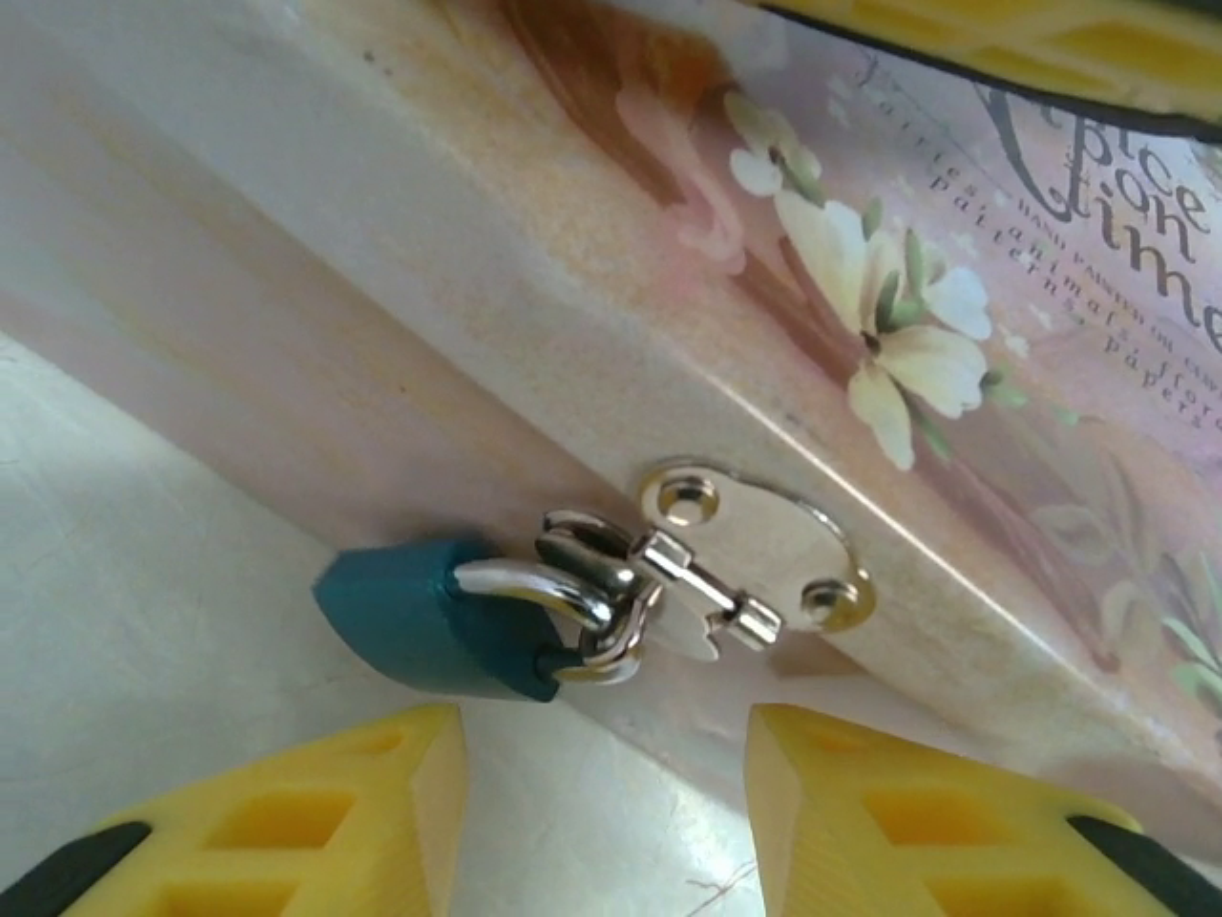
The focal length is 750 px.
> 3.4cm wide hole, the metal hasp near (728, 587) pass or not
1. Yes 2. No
1. Yes
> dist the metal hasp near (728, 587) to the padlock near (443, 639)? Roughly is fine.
3cm
